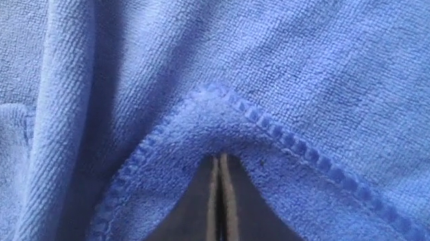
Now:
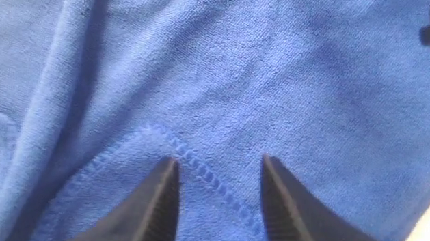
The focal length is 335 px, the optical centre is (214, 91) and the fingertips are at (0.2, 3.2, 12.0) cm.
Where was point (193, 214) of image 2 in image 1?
[287, 201]
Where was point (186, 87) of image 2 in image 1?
[247, 25]
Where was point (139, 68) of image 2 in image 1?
[174, 9]
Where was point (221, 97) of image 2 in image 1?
[302, 30]
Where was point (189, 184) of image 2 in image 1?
[274, 161]
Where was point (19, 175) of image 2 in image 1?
[39, 184]
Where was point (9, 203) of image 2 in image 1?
[33, 224]
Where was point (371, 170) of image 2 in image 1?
out of view
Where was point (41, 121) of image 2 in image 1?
[55, 105]
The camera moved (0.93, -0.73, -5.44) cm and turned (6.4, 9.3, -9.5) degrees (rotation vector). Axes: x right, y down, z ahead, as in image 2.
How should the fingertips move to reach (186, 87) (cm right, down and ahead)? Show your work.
Match in image 1: (247, 25)
Lens distortion: small
With the camera's turn undone = (247, 25) rotated by (-6.4, -9.3, 9.5) degrees = (200, 65)
Shift in y = 65 - 87 = -22 px
Pixels from centre = 65 - 91 = -26 px
Depth = (focal length * move down - pixels from centre * move ahead) / shift = (335 * (-0.73) - (-26) * (-5.44)) / (-22) = (-244.55 - 141.44) / (-22) = -385.99 / (-22) = 17.5 cm
Right of the camera = (x - centre x) * depth / focal length = (186 - 214) * 17.5 / 335 = -1.5 cm
Down from the camera = (y - centre y) * depth / focal length = (87 - 91) * 17.5 / 335 = -0.2 cm
From the fingertips = (right, down, depth) - fingertips = (-1.5, -0.2, 17.5) - (0.2, 3.2, 12.0) = (-1.7, -3.4, 5.5) cm
If I closed now, would that point be between the fingertips? no
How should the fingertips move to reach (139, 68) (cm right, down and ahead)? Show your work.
Match in image 1: (174, 9)
Lens distortion: small
With the camera's turn undone = (174, 9) rotated by (-6.4, -9.3, 9.5) degrees = (130, 36)
Shift in y = 36 - 68 = -32 px
Pixels from centre = 36 - 91 = -55 px
Depth = (focal length * move down - pixels from centre * move ahead) / shift = (335 * (-0.73) - (-55) * (-5.44)) / (-32) = (-244.55 - 299.2) / (-32) = -543.75 / (-32) = 17.0 cm
Right of the camera = (x - centre x) * depth / focal length = (139 - 214) * 17.0 / 335 = -3.8 cm
Down from the camera = (y - centre y) * depth / focal length = (68 - 91) * 17.0 / 335 = -1.2 cm
From the fingertips = (right, down, depth) - fingertips = (-3.8, -1.2, 17.0) - (0.2, 3.2, 12.0) = (-4.0, -4.4, 5.0) cm
If I closed now, would that point be between the fingertips? no
